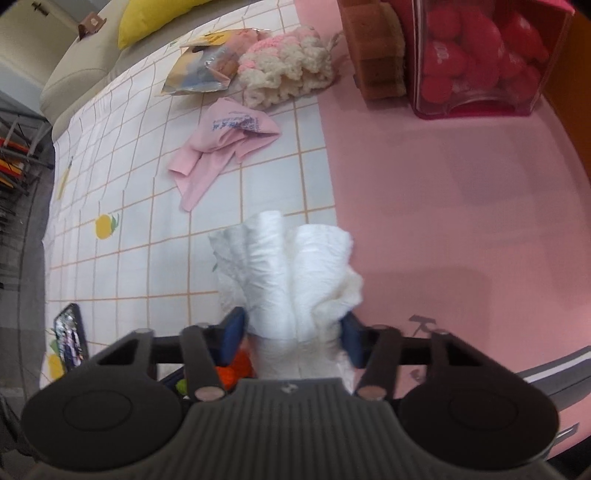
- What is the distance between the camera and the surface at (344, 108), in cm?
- Roughly 19.9 cm.
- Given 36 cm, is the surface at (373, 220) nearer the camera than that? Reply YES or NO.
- YES.
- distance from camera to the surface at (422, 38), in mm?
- Roughly 112 mm.
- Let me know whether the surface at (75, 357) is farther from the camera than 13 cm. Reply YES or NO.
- YES.
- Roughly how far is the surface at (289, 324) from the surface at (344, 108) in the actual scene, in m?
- Roughly 0.174 m.
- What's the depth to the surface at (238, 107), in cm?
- Roughly 20.9 cm.
